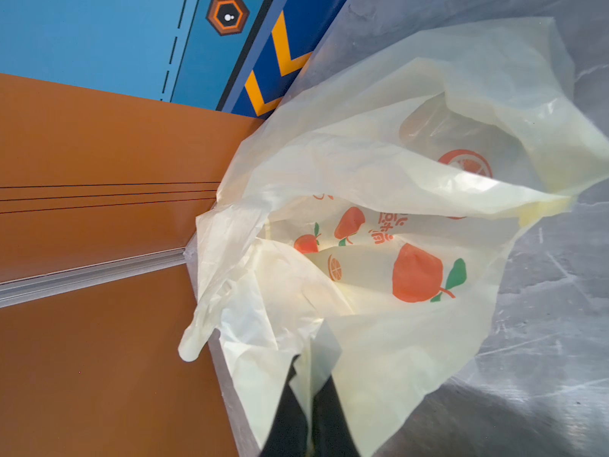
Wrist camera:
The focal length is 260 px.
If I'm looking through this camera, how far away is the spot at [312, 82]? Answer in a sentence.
As far as I can tell, the spot at [312, 82] is 34.8cm from the camera.
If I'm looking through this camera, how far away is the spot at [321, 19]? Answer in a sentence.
As far as I can tell, the spot at [321, 19] is 32.6cm from the camera.
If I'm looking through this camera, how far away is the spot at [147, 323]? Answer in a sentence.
As far as I can tell, the spot at [147, 323] is 77.8cm from the camera.
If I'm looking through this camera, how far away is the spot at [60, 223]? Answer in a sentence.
As far as I can tell, the spot at [60, 223] is 51.0cm from the camera.
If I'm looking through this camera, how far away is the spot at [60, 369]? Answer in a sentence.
As far as I can tell, the spot at [60, 369] is 64.8cm from the camera.
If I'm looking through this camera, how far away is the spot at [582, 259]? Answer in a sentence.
As far as I can tell, the spot at [582, 259] is 18.1cm from the camera.
